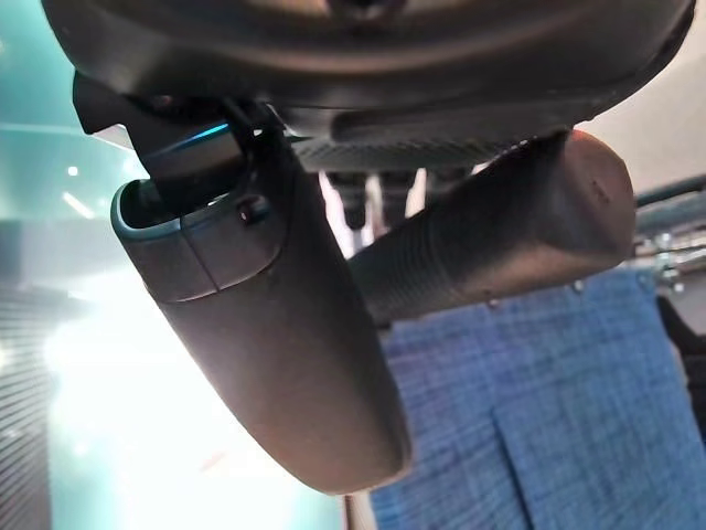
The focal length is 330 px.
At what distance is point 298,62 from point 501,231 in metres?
0.059

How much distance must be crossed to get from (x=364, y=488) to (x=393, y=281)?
0.058m

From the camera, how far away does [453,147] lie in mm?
68

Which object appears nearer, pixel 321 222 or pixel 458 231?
pixel 321 222

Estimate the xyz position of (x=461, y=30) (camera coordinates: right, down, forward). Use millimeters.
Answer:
(13, -29, 39)

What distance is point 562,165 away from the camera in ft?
0.221

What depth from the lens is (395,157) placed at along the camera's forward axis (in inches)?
3.16

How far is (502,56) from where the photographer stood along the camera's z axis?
0.042m

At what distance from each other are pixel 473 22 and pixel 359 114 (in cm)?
1.8

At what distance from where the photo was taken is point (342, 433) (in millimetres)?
70

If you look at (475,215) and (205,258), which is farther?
(475,215)

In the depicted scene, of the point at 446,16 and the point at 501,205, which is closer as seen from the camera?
the point at 446,16

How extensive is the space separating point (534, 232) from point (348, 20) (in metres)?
0.057

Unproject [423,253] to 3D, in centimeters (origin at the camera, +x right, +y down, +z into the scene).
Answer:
(2.2, -0.7, 9.8)

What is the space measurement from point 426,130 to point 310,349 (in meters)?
0.043

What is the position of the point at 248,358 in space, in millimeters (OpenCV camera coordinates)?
(-18, 15, 61)

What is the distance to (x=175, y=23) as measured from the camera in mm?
38

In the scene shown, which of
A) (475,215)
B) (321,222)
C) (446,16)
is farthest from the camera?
(475,215)

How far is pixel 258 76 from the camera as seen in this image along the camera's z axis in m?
0.043

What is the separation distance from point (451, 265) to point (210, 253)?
0.210ft

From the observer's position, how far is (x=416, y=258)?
0.329 ft

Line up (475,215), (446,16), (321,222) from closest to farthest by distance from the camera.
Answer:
(446,16) < (321,222) < (475,215)

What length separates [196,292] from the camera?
0.180 ft
